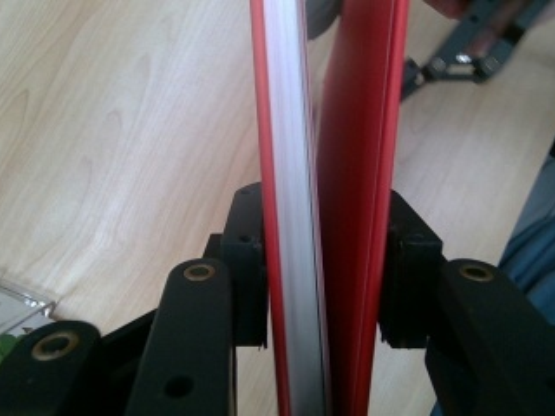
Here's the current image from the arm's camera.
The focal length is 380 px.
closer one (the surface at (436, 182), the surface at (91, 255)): the surface at (91, 255)
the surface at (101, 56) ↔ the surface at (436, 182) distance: 11.6 inches
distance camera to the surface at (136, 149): 11.5 inches
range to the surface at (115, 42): 11.4 inches
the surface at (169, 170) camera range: 11.6 inches
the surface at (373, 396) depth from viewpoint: 12.7 inches
